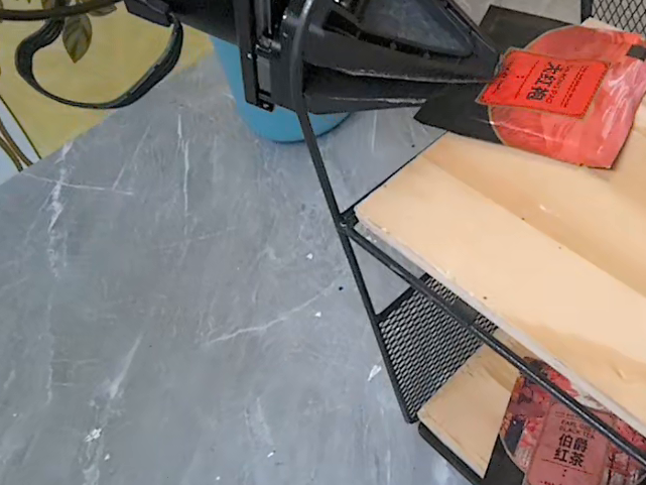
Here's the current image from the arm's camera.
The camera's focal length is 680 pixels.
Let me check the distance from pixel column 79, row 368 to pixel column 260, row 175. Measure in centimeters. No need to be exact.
18 centimeters
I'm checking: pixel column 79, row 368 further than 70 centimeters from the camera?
Nope
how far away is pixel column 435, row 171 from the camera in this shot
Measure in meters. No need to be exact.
0.27 meters
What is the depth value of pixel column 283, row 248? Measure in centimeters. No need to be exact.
51 centimeters
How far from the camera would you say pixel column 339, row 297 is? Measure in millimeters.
466 millimeters
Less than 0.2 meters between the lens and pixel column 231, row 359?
Nope
